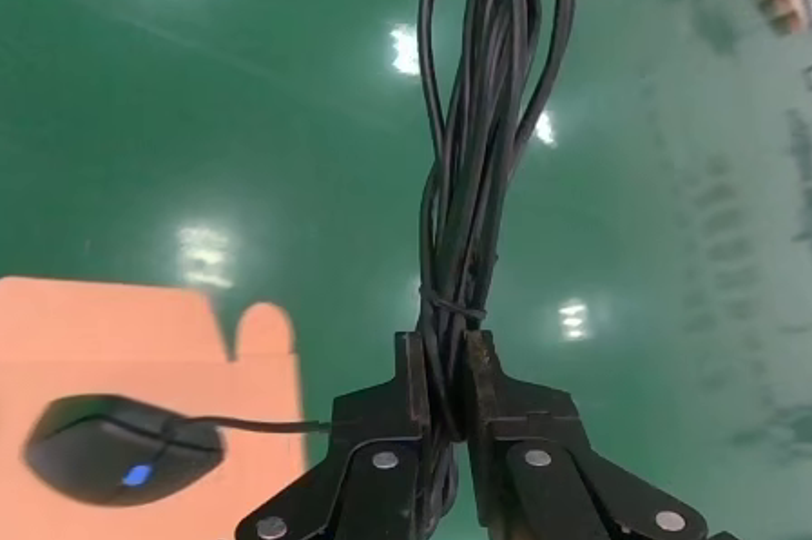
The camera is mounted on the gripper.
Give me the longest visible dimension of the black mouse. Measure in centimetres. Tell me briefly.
Maybe 10.8 cm.

